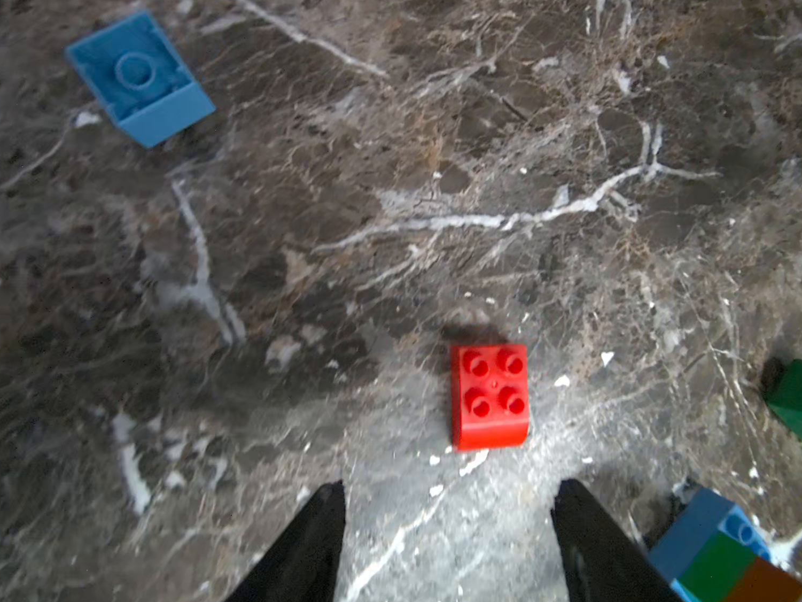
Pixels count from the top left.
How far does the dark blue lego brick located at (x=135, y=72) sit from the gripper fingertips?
7.1 in
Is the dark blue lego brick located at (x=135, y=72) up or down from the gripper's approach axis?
up
